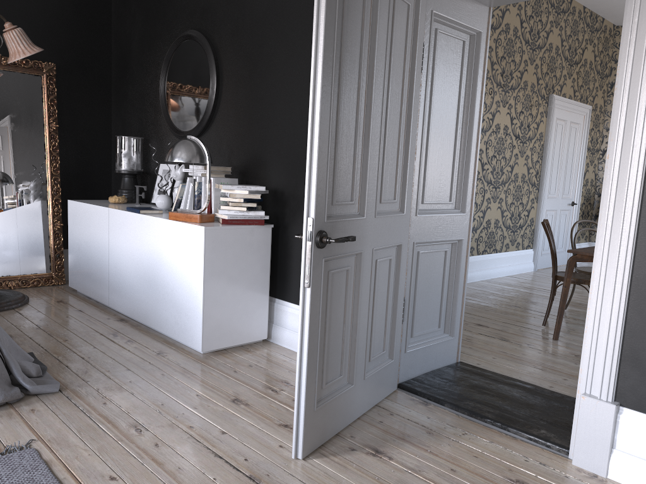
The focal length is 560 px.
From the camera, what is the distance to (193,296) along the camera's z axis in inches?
148

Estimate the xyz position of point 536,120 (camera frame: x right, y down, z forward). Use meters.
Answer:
(2.95, -1.83, 7.73)

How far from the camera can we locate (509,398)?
3248 mm

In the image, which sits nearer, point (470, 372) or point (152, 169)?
point (470, 372)

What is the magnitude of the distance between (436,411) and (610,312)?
109cm

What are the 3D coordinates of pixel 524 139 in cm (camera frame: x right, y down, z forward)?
(273, -154, 757)

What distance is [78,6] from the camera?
18.5ft

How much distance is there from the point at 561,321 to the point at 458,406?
6.31 ft

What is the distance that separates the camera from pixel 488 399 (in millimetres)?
3222

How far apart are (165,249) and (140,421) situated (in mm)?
1509

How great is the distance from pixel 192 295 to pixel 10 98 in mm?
3092

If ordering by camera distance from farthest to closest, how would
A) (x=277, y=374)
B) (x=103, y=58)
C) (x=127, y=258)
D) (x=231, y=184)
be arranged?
(x=103, y=58) → (x=127, y=258) → (x=231, y=184) → (x=277, y=374)

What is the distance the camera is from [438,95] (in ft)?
11.1

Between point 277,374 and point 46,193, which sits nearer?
point 277,374

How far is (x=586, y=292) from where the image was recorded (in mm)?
6786

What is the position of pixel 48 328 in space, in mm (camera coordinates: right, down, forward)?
(-2064, 564, 4211)

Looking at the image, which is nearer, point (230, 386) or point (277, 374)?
point (230, 386)

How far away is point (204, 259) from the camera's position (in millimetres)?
3636

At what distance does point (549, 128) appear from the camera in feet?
26.0

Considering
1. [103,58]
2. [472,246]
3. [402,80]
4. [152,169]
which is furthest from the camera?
[472,246]

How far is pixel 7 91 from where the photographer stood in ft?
17.2

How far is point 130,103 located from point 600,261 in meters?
4.77

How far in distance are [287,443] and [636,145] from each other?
79.5 inches
